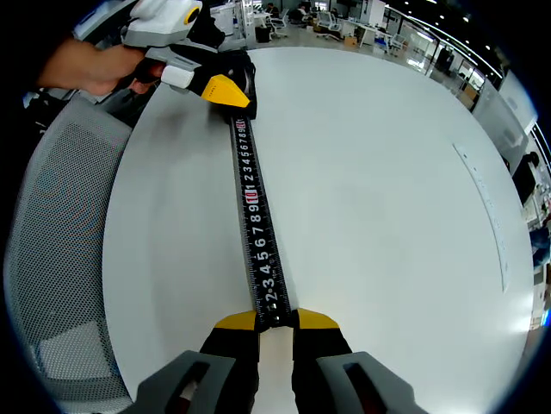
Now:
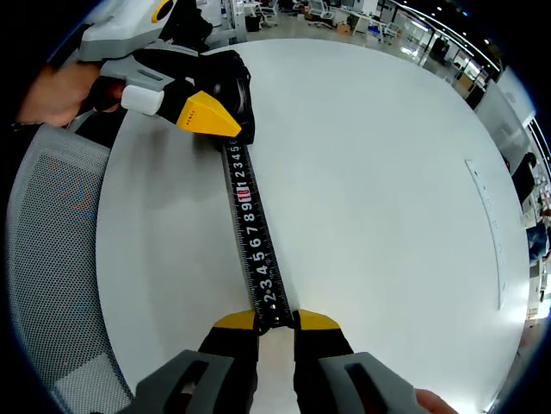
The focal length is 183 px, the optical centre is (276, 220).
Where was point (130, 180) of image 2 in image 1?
[149, 147]
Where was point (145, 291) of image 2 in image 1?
[147, 232]
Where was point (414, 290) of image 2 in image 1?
[407, 240]
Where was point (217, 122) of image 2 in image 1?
[232, 95]
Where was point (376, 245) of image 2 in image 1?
[363, 192]
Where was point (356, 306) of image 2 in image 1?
[347, 245]
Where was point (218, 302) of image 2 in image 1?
[214, 234]
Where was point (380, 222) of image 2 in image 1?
[365, 175]
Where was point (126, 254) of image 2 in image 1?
[137, 203]
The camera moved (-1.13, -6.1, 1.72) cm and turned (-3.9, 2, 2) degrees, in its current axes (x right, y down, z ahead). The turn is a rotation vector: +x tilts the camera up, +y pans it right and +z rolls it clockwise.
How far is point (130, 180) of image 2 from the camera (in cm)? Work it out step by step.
Match in image 1: (149, 147)
Lens distortion: too large to triangulate
Depth by eye ≈ 16.5 cm
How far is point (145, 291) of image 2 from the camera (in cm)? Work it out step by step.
Match in image 1: (147, 232)
Lens distortion: too large to triangulate
Depth by eye ≈ 13.0 cm
